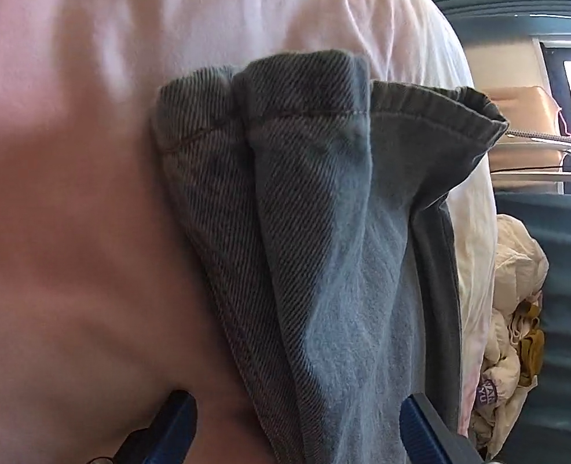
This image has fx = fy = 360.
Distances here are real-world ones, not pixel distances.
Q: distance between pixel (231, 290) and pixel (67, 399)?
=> about 5.5 cm
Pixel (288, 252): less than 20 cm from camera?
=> yes
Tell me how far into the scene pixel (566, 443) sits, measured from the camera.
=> about 110.0 cm
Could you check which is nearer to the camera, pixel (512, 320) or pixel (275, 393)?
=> pixel (275, 393)
